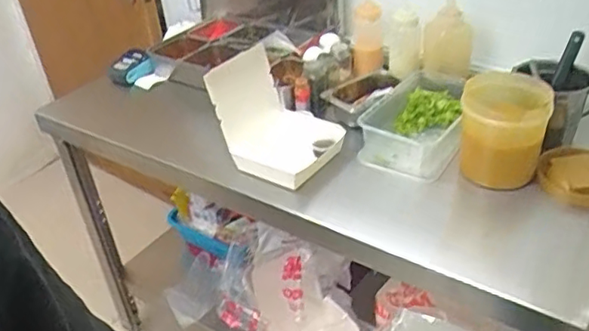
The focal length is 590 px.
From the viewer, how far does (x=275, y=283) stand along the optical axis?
1.233 m

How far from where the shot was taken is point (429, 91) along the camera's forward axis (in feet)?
3.421

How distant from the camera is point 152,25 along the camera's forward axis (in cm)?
170.8

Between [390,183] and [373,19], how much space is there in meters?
0.319

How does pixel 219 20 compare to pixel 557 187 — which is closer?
pixel 557 187

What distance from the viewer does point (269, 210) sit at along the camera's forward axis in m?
1.013

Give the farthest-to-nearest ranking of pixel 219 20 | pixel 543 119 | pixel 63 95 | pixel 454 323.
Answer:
1. pixel 63 95
2. pixel 219 20
3. pixel 454 323
4. pixel 543 119

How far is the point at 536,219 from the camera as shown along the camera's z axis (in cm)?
97.1

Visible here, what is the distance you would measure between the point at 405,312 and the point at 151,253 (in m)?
0.768

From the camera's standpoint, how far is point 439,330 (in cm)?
108.3

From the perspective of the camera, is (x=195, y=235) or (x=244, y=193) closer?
(x=244, y=193)

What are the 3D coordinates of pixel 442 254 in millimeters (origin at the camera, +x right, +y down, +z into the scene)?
(284, 170, 1132)

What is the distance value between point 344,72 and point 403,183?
1.031ft

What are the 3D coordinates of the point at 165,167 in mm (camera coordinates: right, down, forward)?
(-247, 4, 1131)

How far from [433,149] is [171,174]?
500mm

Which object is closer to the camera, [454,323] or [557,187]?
[557,187]

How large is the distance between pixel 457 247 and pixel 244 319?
44.3 centimetres

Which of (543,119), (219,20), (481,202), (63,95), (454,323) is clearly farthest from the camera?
(63,95)

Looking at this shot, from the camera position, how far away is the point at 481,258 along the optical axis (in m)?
1.102

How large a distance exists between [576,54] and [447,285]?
25.08 inches

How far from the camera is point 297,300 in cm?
121.1

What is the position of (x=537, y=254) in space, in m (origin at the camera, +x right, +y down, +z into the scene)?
(0.428, 0.156, 1.039)

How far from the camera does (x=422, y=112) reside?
1.061m
